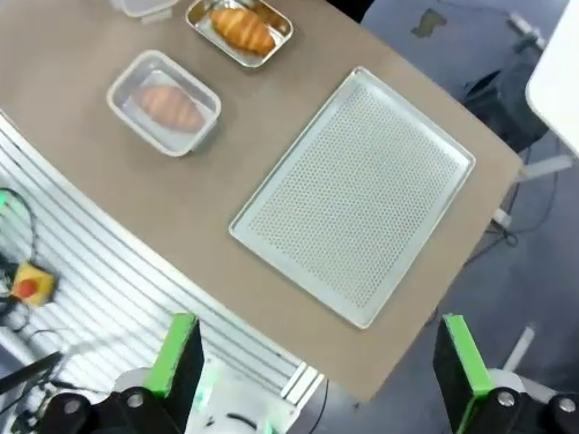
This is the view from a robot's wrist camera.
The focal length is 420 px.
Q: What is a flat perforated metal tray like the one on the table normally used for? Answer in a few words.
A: Baking food in an oven
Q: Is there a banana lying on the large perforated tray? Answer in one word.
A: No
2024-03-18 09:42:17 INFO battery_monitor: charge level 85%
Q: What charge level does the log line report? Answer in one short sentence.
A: The log line reports a charge level of 85%.
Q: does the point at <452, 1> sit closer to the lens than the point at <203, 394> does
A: No.
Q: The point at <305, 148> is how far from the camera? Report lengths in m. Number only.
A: 0.757
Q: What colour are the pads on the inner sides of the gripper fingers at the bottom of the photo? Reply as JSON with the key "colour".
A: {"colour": "green"}
